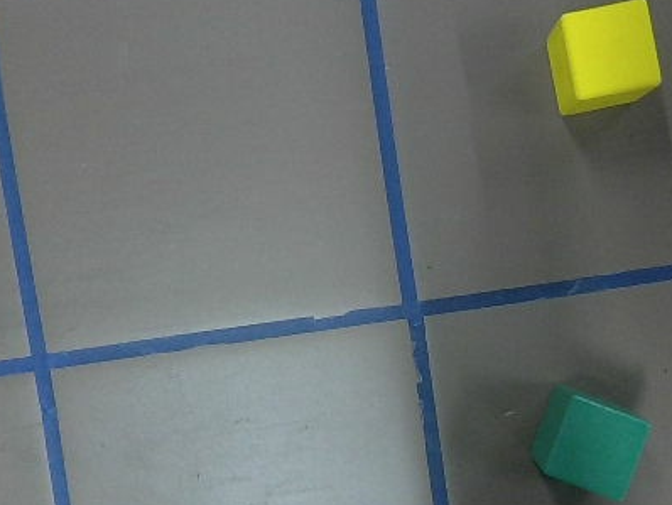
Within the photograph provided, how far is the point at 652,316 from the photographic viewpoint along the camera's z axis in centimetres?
48.3

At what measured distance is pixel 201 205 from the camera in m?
0.51

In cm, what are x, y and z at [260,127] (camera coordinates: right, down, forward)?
(-4.7, -7.8, 50.4)

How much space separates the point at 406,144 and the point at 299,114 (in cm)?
7.0

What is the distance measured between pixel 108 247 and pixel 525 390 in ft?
0.92

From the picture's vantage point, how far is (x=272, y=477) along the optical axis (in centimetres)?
50.0

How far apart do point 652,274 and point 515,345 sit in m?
0.10

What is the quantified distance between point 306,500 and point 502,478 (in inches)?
4.99

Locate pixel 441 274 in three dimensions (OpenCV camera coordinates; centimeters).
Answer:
(6.7, 1.4, 49.4)

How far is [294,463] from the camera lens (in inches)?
19.63

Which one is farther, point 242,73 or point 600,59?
point 242,73

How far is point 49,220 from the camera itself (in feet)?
1.68

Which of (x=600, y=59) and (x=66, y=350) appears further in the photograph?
(x=66, y=350)

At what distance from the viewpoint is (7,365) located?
513mm

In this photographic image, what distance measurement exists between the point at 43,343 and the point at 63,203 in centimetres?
9.0

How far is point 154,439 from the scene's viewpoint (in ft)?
1.66

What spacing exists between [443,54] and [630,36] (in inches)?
4.50

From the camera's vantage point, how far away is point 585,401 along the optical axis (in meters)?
0.44

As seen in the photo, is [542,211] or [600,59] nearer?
[600,59]

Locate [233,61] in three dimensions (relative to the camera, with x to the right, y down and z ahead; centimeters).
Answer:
(-6.3, -11.9, 50.6)

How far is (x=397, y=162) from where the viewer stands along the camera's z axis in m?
0.50
